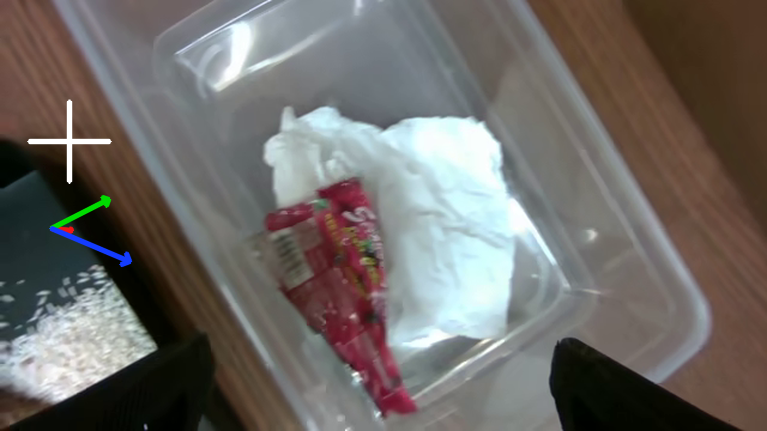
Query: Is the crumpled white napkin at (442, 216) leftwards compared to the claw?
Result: nope
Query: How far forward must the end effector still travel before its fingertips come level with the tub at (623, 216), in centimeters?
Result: 11.1 cm
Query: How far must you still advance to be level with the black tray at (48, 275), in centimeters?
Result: 14.3 cm
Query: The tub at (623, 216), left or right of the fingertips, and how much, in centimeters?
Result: right: 12.5 cm
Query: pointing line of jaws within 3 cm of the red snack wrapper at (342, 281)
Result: nope
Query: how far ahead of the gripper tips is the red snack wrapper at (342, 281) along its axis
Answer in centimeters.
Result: 11.0 cm
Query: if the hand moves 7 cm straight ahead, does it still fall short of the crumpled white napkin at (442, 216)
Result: yep
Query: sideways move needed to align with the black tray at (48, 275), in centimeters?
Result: left: 22.5 cm
